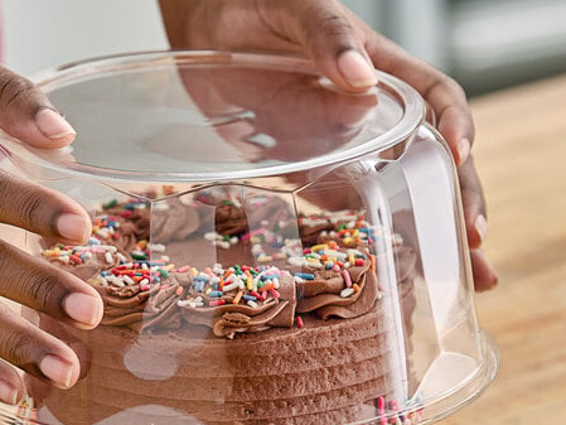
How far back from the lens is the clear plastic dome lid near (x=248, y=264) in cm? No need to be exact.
Estimated at 79 cm.
